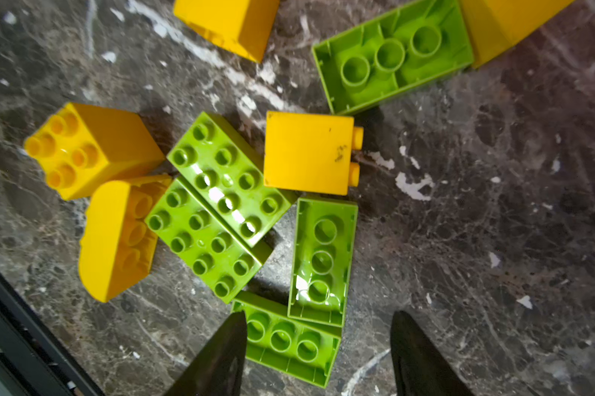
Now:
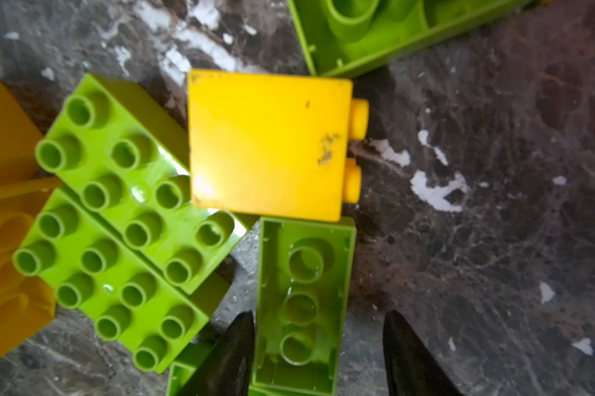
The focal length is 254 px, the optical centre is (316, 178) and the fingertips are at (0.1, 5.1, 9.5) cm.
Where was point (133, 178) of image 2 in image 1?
[224, 172]
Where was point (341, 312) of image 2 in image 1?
[348, 263]
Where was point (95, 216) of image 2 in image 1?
[198, 195]
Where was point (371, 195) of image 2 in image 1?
[369, 188]
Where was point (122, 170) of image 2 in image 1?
[219, 166]
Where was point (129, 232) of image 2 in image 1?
[219, 204]
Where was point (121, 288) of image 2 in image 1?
[210, 241]
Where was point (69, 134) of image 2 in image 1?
[188, 146]
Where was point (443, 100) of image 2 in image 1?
[414, 127]
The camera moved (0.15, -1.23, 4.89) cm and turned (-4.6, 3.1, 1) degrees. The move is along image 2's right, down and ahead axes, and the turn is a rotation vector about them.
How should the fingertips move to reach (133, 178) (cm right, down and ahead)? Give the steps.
Same point in image 1: (224, 172)
Lens distortion: small
Without the rotation = (224, 172) rotated by (4.6, -3.1, -1) degrees = (207, 153)
Shift in x = 207 - 133 = 74 px
Pixels from centre = 207 - 316 = -109 px
Depth = (focal length * move right - pixels from centre * move ahead) / shift = (254 * 0.15 - (-109) * 4.89) / 74 = (38.1 - (-533.01)) / 74 = 571.11 / 74 = 7.7 cm
Right of the camera = (x - centre x) * depth / focal length = (133 - 316) * 7.7 / 254 = -5.5 cm
Down from the camera = (y - centre y) * depth / focal length = (178 - 178) * 7.7 / 254 = 0.0 cm
From the fingertips = (right, down, depth) - fingertips = (-5.5, 0.0, 7.7) - (0.1, 5.1, 9.5) = (-5.6, -5.1, -1.8) cm
Would the fingertips close on that exact spot? no
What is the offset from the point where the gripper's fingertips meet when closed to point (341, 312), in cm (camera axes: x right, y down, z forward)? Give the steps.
Same point in image 1: (348, 263)
Lens distortion: small
Without the rotation = (348, 263) rotated by (4.6, -3.1, -1) degrees = (335, 240)
Shift in y = 240 - 312 = -72 px
Pixels from centre = 240 - 178 = 62 px
Depth = (focal length * move down - pixels from centre * move ahead) / shift = (254 * (-1.23) - 62 * 4.89) / (-72) = (-312.42 - 303.18) / (-72) = -615.6 / (-72) = 8.6 cm
Right of the camera: about 0.9 cm
Down from the camera: about 4.2 cm
From the fingertips = (right, down, depth) - fingertips = (0.9, 4.2, 8.6) - (0.1, 5.1, 9.5) = (0.8, -0.9, -0.9) cm
Would the fingertips close on that exact spot? maybe
